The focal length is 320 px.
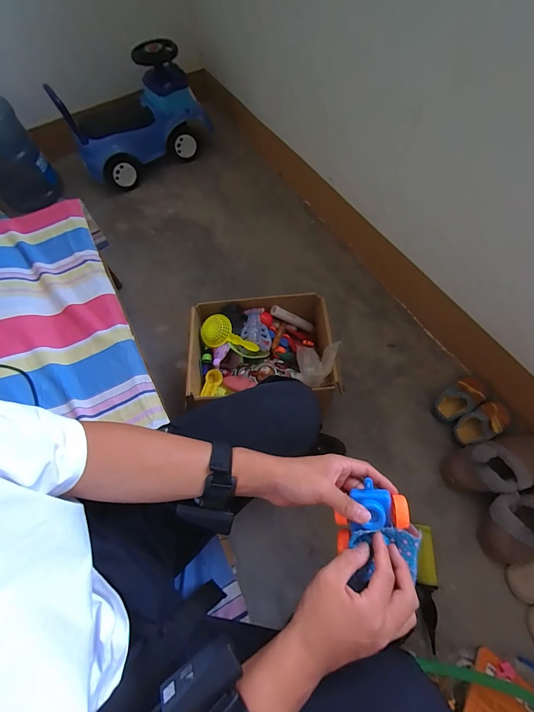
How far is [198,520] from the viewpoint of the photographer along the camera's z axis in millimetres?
385

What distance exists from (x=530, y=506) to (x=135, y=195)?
171.6 centimetres

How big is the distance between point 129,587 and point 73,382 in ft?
1.439

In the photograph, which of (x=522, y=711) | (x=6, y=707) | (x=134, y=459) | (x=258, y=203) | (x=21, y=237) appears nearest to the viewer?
(x=6, y=707)

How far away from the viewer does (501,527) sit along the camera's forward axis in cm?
74.5

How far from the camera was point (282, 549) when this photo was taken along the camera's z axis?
79.0cm

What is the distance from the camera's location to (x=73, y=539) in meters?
0.318

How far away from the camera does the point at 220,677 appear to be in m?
0.281

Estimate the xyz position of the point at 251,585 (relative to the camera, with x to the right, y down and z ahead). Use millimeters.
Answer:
(-35, 540, 754)

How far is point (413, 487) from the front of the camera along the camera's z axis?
0.826 m

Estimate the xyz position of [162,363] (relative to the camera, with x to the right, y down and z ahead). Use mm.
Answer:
(-347, 25, 1070)

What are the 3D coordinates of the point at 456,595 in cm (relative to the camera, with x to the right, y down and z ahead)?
(42.8, 53.9, 72.2)

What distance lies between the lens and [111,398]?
641 millimetres

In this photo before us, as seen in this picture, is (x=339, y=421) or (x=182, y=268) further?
(x=182, y=268)

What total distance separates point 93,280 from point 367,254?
0.924 meters

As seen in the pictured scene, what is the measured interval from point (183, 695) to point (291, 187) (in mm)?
1603

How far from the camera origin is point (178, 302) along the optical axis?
1123mm

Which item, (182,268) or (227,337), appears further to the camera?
(182,268)

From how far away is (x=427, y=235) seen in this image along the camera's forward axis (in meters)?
1.070

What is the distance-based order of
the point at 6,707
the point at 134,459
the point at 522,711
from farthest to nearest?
the point at 522,711 > the point at 134,459 > the point at 6,707

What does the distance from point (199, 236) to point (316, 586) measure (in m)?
1.198

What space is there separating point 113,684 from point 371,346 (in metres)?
0.940

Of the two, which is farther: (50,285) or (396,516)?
(50,285)
